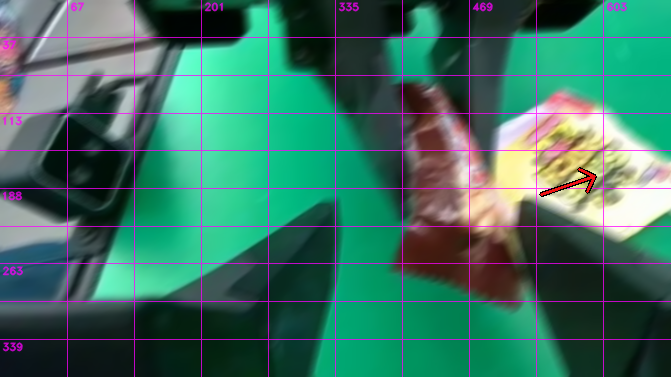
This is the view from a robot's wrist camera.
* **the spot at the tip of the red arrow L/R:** right
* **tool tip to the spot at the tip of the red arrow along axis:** 7 centimeters
